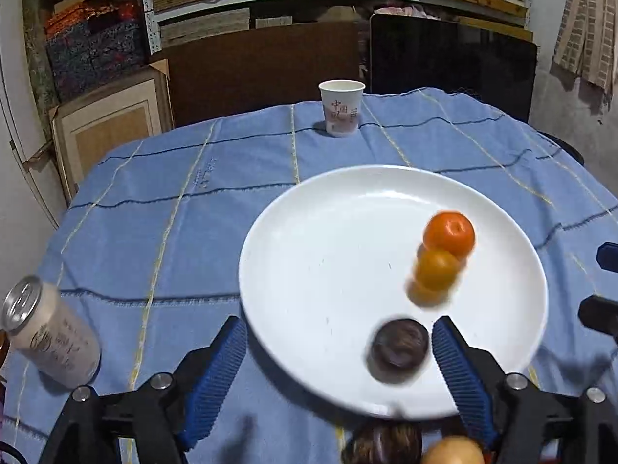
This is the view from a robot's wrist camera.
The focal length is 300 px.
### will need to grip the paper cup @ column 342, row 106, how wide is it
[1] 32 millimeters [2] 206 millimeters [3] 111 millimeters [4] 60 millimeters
4

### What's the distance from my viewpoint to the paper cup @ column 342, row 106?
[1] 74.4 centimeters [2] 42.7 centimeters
2

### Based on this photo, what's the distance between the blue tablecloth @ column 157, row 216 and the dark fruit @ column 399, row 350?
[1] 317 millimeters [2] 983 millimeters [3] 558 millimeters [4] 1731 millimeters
1

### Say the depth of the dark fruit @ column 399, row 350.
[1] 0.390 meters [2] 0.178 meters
2

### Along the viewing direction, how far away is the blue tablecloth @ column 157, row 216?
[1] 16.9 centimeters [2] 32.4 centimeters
2

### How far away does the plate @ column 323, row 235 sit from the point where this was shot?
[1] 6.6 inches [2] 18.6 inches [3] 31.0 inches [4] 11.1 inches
4

